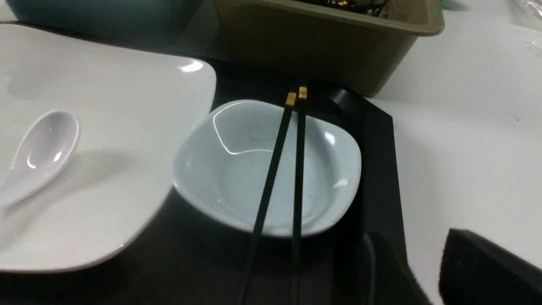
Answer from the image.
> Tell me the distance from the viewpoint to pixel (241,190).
28.4 cm
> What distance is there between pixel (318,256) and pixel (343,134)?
8.9 cm
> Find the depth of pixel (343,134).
28.3 cm
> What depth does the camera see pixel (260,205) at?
26.0 cm
